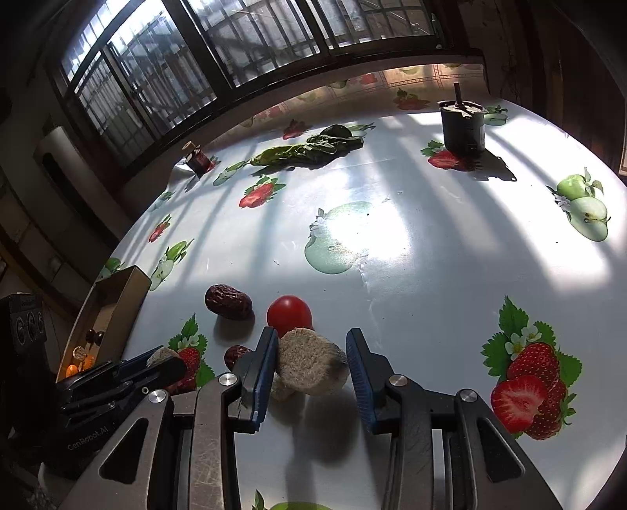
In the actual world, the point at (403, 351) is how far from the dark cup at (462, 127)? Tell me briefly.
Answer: About 25.5 cm.
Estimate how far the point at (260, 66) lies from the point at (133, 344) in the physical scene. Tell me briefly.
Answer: ~139.2 cm
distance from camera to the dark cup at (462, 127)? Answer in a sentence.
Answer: The camera is 20.0 cm from the dark cup at (462, 127).
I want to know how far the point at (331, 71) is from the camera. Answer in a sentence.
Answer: The point at (331, 71) sits about 82.4 cm away.
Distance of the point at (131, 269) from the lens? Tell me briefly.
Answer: Around 28.4 cm.
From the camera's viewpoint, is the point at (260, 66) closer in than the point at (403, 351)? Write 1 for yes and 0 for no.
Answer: 0
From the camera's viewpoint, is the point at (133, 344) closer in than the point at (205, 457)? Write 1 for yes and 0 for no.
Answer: 0
